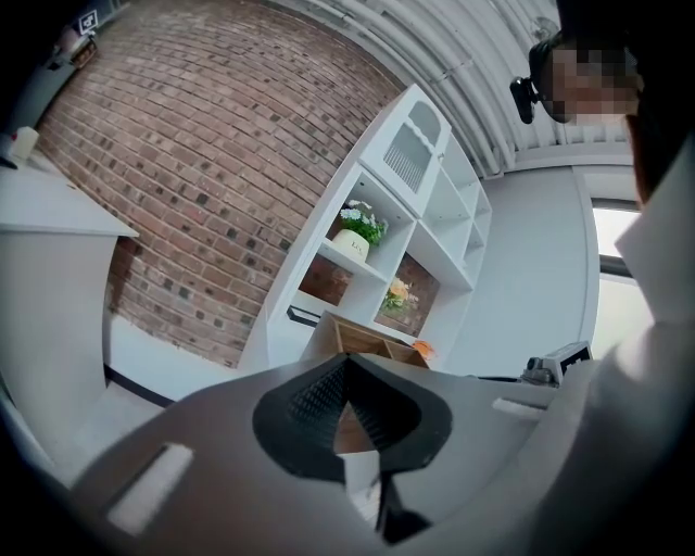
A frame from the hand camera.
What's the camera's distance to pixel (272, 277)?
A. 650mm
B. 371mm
A.

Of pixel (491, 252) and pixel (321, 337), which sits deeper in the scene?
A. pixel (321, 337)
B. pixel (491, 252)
B.

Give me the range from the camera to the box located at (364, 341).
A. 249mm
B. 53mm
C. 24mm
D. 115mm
A.

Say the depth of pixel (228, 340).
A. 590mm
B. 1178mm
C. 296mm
A.

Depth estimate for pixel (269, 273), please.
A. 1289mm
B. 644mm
B.

